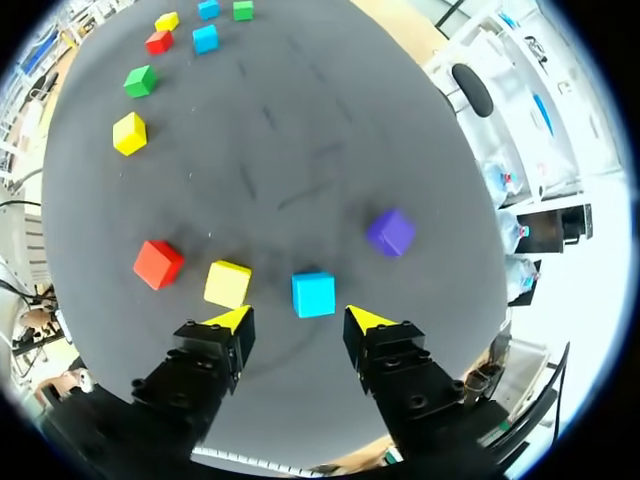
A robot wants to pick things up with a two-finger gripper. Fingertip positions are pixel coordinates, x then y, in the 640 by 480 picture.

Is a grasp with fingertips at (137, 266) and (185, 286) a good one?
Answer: Yes

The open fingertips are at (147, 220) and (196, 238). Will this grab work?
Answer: No

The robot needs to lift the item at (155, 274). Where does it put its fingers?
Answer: [[161, 304], [184, 229]]

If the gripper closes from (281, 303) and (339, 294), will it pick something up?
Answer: Yes

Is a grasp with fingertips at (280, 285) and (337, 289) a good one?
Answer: Yes

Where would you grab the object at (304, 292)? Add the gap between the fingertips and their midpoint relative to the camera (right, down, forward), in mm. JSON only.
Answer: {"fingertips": [[281, 294], [338, 287]], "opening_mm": 51, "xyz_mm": [3, 50, 179]}

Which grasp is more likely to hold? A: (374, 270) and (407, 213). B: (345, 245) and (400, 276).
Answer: A

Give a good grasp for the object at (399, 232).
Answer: [[358, 217], [411, 250]]

